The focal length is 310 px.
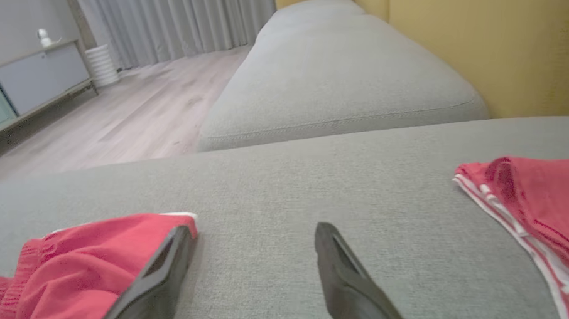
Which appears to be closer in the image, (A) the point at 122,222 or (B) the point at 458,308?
(B) the point at 458,308

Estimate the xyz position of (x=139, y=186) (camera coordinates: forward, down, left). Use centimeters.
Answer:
(37.9, 3.3, 18.6)

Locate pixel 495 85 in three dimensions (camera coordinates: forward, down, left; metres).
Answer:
(0.619, -0.131, -0.379)

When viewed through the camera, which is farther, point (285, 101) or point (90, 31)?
point (90, 31)

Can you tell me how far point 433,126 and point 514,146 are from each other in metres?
0.103

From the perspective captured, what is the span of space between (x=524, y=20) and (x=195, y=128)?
4.587 feet

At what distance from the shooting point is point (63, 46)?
8.287 ft

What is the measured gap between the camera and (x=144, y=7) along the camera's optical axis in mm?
3589

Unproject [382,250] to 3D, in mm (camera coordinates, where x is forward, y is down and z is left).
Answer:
(232, 68, -73)

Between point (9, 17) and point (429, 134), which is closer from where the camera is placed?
point (429, 134)

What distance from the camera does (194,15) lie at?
142.19 inches

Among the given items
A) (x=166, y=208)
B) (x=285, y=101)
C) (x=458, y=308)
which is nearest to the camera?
(x=458, y=308)

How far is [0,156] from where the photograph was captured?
1.833 metres

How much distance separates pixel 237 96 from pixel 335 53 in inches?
11.62

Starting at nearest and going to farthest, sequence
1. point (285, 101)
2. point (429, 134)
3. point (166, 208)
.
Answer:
point (166, 208) → point (429, 134) → point (285, 101)

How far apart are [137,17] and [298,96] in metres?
3.763

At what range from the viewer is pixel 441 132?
0.408 m

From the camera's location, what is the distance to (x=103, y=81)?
3.101m

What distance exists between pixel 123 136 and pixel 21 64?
1.131m

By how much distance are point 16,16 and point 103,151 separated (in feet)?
6.328

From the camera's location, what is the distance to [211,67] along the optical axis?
9.753ft

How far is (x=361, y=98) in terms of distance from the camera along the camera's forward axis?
605 mm

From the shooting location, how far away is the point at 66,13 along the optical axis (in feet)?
9.951
